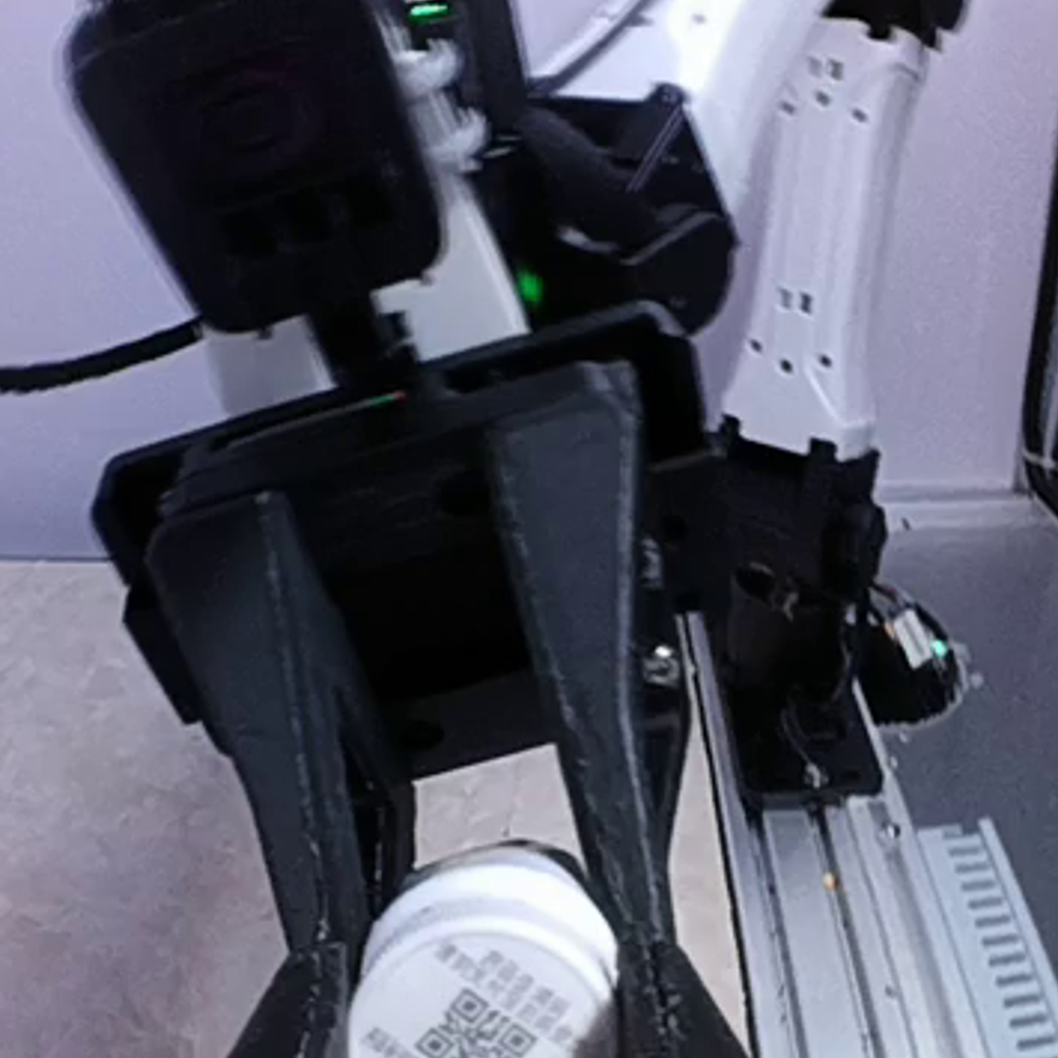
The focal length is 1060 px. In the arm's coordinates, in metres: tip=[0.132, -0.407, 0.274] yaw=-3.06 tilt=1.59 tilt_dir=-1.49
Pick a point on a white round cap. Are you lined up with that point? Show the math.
White round cap: pixel (481, 1047)
Where the gripper would land, going straight down: (481, 989)
Error right in the picture ≈ 0.000 m
Error up in the picture ≈ -0.011 m
Picture right, in the arm's axes = (cos(yaw), sin(yaw)) = (cos(-3.06), sin(-3.06)) = (-0.997, -0.082)
Picture up, in the arm's axes = (-sin(yaw), cos(yaw)) = (0.082, -0.997)
Move = error right × picture right + error up × picture up = 0.000 × (-0.997, -0.082) + (-0.011) × (0.082, -0.997) = (-0.001, 0.011) m
Goal = tip + move = (0.132, -0.407) + (-0.001, 0.011) = (0.131, -0.396) m
Distance to move = √((-0.001)² + 0.011²) = 0.011 m
Lined up (within 0.02 m)? 0.011 < 0.02, so yes
